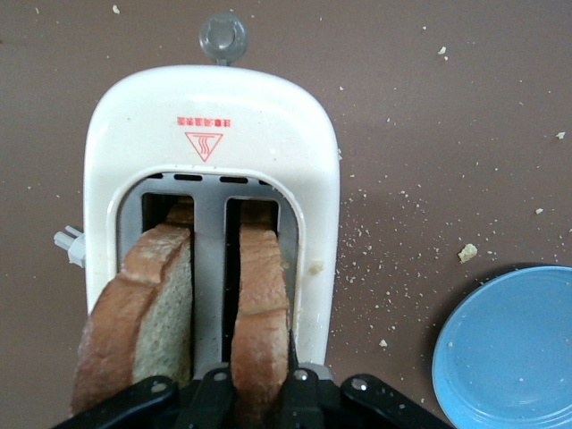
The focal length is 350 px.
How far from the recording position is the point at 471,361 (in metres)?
0.35

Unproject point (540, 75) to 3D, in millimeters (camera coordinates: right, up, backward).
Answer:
(219, 124, -299)

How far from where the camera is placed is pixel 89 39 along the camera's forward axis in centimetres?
30.8

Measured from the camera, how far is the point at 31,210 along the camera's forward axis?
1.120ft

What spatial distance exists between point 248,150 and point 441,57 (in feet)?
0.77

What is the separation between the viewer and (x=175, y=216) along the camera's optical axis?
0.574ft

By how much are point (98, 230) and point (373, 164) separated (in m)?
0.23

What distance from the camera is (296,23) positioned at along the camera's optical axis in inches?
11.78

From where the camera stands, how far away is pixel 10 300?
1.186 ft

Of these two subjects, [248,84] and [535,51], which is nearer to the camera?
[248,84]

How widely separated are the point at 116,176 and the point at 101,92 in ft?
0.67

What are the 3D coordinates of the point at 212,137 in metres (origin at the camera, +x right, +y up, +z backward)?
(-0.035, 0.037, -0.157)

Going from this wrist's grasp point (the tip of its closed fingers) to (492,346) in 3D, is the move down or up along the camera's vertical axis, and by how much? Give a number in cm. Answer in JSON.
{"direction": "down", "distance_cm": 6.5}

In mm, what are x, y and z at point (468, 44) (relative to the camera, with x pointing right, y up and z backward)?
(155, 151, -297)

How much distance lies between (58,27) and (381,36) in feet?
0.94

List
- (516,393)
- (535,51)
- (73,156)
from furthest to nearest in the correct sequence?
(516,393) → (73,156) → (535,51)

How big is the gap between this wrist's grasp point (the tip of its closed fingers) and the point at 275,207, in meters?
0.07

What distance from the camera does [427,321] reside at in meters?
0.35

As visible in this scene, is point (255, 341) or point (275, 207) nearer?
point (255, 341)

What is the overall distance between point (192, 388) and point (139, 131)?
0.11 meters

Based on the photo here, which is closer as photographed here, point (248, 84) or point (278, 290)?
point (278, 290)

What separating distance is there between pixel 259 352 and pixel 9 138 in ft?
1.17

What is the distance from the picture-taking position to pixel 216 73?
0.16 metres

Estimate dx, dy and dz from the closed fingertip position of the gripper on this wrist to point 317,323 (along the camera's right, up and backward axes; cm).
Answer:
(2.5, 0.9, -1.2)

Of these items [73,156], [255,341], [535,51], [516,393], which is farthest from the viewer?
[516,393]

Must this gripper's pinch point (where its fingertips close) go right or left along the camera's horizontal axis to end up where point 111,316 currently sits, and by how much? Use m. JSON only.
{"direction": "left", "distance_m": 0.054}

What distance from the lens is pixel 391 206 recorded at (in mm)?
326
